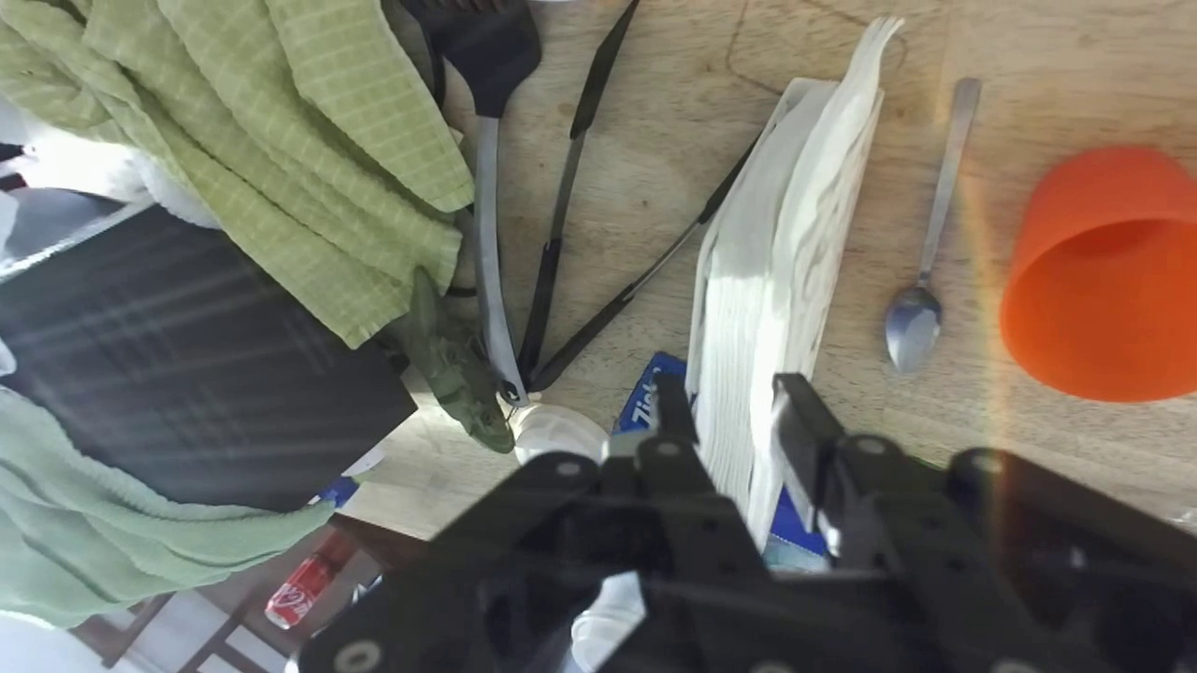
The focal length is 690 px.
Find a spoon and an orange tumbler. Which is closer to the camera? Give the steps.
Spoon: at (914, 320), depth ≈ 35.0 cm
Orange tumbler: at (1103, 193), depth ≈ 24.0 cm
Comparison: 24.0 < 35.0
Answer: orange tumbler
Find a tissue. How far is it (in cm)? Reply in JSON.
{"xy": [749, 307], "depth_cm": 19.2}
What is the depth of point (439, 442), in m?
0.638
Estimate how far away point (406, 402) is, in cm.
56.5
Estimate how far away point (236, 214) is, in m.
0.407
